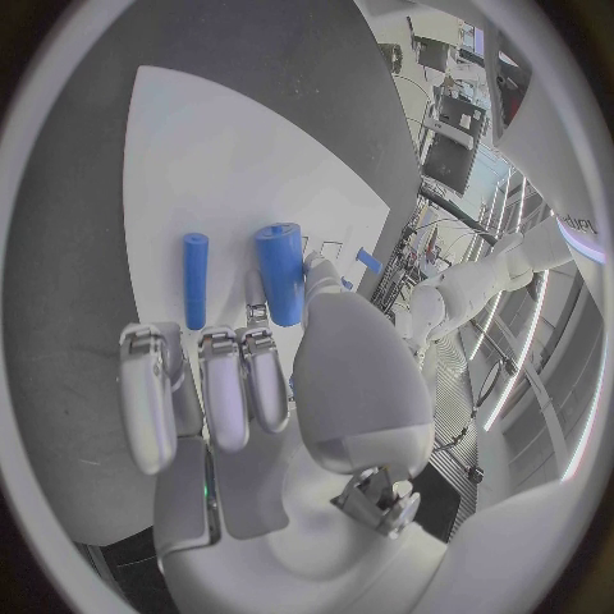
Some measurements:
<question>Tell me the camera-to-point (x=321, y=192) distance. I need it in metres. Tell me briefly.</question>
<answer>It's about 0.149 m away.</answer>
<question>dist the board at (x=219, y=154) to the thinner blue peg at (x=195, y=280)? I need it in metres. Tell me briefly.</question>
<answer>That's roughly 0.059 m.</answer>
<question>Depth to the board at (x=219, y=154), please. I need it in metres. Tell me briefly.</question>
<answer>0.076 m.</answer>
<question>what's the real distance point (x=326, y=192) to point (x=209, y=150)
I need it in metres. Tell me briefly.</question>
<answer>That's roughly 0.114 m.</answer>
